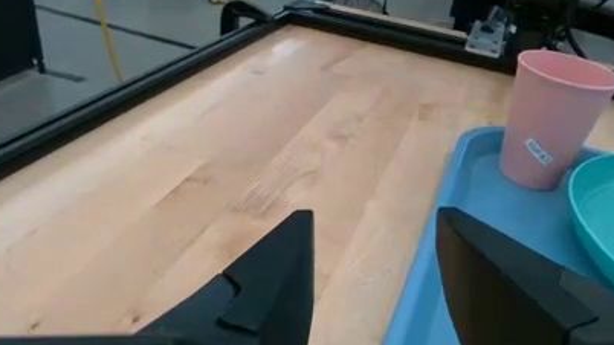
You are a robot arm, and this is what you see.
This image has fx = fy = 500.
How much more depth does the spot at pixel (168, 128) have than the spot at pixel (420, 208)?
(A) 9.8 centimeters
(B) 14.8 centimeters
(C) 6.4 centimeters
Answer: (C)
How much distance lies between the spot at pixel (420, 208) and the spot at pixel (428, 332), point to point?
(A) 12.5 centimeters
(B) 52.7 centimeters
(C) 32.6 centimeters
(D) 20.2 centimeters
Answer: (A)
distance camera the spot at pixel (135, 190)
(A) 37.6 centimeters
(B) 58.9 centimeters
Answer: (A)
Measure the spot at pixel (318, 182) to the spot at pixel (500, 281), straight line.
(A) 21.4 centimeters
(B) 33.7 centimeters
Answer: (B)
From where this photo was taken, how far away is the spot at pixel (352, 307)?
(A) 19.2 centimeters
(B) 12.3 centimeters
(C) 30.0 centimeters
Answer: (C)
Taking depth into account, what's the distance between the spot at pixel (135, 190) and the spot at pixel (352, 307)?
(A) 18.6 centimeters
(B) 9.1 centimeters
Answer: (A)
